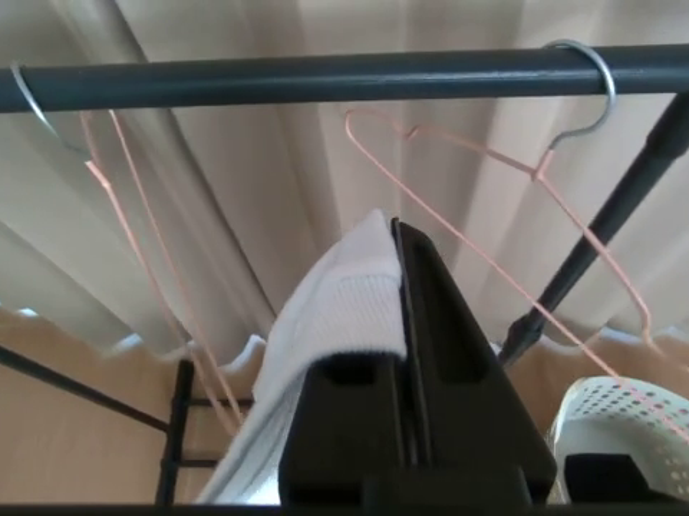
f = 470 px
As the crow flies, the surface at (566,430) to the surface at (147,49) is 128.5 cm.
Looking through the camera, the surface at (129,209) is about 80.6 cm away.
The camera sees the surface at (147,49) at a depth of 50.8 cm.
